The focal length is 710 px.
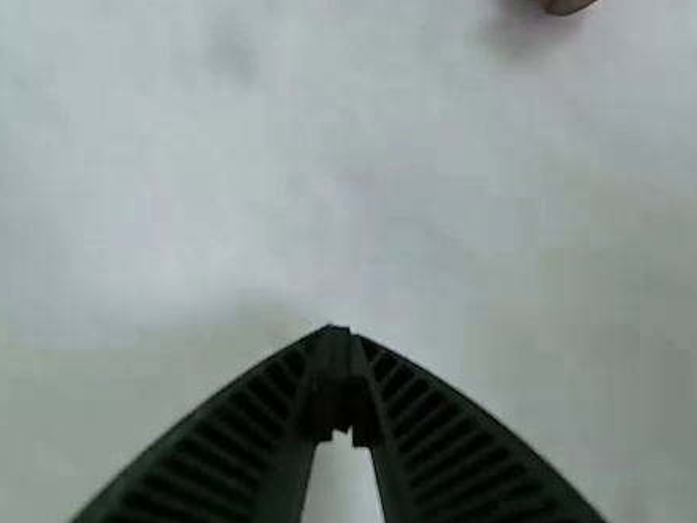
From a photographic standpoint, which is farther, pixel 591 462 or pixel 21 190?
pixel 21 190

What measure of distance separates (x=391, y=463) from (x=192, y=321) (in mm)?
65

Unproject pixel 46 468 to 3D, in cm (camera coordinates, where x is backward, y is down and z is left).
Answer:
(-14.8, 4.1, 6.0)

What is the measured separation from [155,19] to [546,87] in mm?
85

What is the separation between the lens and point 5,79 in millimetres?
159

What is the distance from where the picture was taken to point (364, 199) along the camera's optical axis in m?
0.146

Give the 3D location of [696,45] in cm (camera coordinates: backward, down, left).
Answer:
(-14.2, -4.4, -7.1)

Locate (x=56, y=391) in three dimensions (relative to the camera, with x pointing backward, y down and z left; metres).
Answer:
(-0.150, 0.026, 0.059)

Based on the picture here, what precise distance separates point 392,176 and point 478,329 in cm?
3.6

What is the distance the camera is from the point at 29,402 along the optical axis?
150mm

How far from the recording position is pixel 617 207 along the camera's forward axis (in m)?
0.140

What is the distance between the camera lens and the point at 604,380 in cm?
13.7

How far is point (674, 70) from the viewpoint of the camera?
0.142 m

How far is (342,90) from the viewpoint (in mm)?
150

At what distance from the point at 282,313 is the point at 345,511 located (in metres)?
0.040

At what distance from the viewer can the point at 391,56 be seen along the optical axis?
0.149 m

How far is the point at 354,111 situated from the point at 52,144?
0.065 metres

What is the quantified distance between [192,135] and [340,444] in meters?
0.071

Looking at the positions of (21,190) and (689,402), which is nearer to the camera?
(689,402)

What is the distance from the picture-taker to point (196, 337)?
0.147 m
